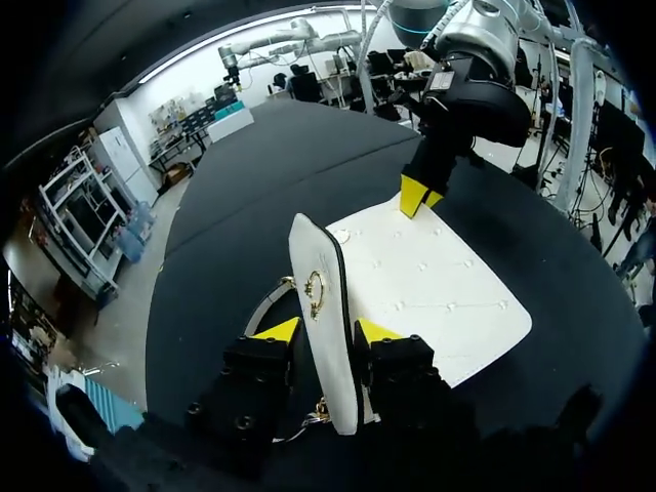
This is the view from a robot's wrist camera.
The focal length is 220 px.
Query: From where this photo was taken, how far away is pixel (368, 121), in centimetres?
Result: about 60.2 cm
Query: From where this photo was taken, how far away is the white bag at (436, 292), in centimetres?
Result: about 14.8 cm
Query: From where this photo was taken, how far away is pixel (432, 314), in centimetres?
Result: about 13.8 cm
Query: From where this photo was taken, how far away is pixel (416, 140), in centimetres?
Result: about 43.6 cm
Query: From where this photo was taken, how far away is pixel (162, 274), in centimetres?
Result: about 35.1 cm
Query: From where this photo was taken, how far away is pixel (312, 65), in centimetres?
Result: about 370.6 cm
